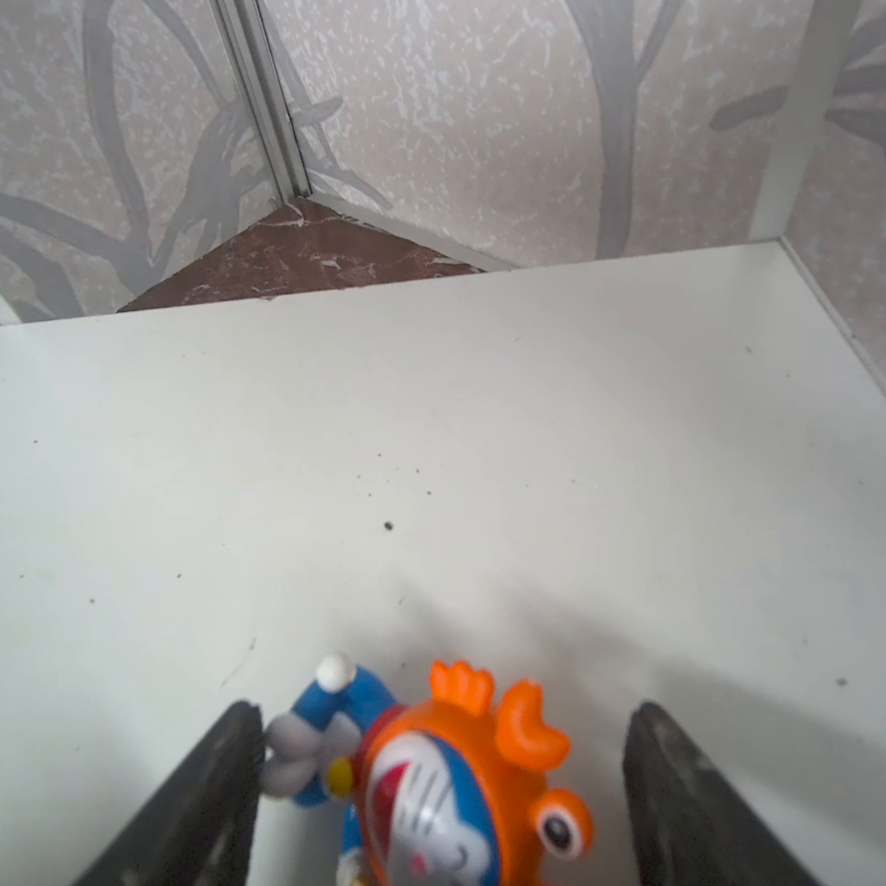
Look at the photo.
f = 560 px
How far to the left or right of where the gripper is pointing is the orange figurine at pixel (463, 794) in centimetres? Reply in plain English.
The lateral move that lines the hand up with the orange figurine at pixel (463, 794) is 0.4 centimeters right.

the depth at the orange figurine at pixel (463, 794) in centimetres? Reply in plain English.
Measured from the camera, the orange figurine at pixel (463, 794) is 7.5 centimeters away.

